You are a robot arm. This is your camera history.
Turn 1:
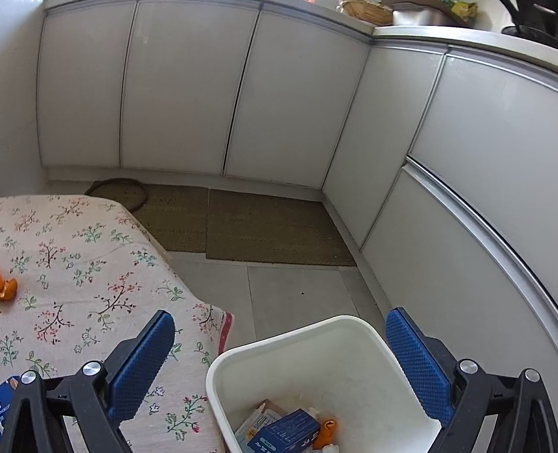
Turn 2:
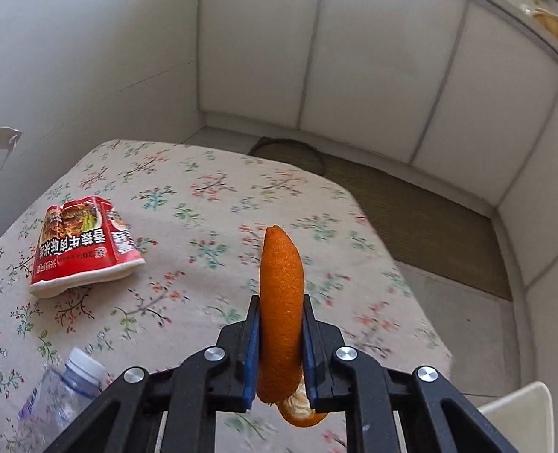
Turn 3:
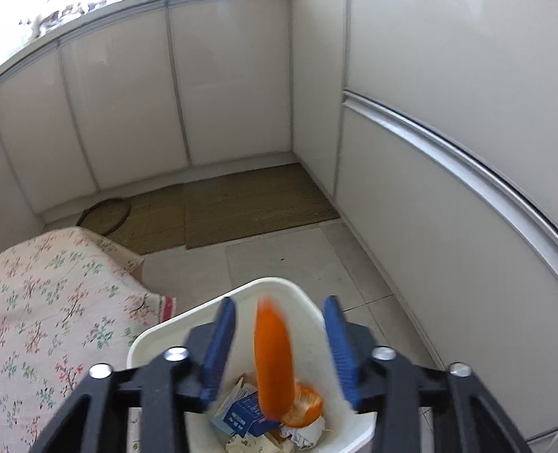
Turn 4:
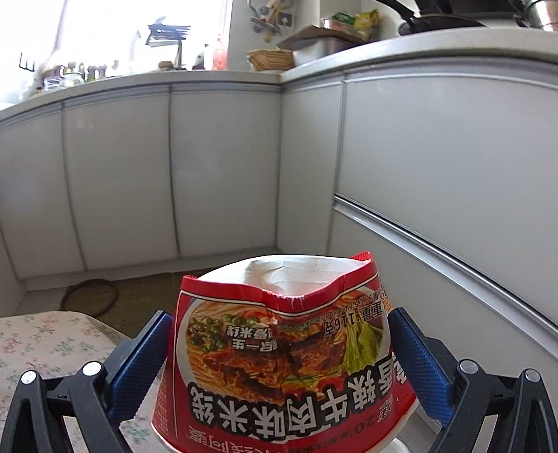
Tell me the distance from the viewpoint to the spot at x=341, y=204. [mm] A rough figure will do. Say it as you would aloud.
Six hundred twenty-two millimetres
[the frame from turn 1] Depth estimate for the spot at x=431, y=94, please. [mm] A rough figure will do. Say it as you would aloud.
Four hundred ninety-four millimetres
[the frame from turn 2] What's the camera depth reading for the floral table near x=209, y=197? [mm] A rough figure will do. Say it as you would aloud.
Three hundred four millimetres
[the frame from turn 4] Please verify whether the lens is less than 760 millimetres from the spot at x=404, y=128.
Yes
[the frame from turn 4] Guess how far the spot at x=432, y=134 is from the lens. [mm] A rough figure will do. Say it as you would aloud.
Three hundred fifty-three millimetres
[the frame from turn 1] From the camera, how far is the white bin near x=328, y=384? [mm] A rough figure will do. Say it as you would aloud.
Three hundred sixty-six millimetres
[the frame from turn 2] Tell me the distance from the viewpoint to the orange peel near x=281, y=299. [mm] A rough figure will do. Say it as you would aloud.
Ninety-five millimetres
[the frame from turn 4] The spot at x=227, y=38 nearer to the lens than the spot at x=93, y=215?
No
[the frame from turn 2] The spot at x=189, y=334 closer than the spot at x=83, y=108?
Yes
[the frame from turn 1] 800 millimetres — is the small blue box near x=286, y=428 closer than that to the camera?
Yes
